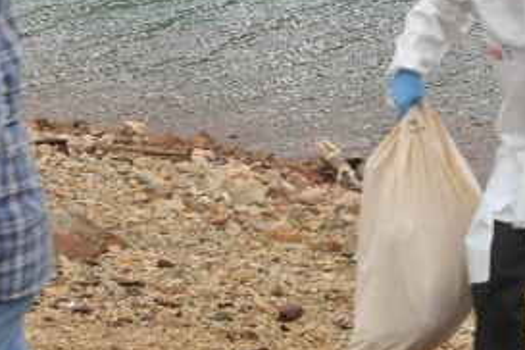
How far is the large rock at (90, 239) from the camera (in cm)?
718.0
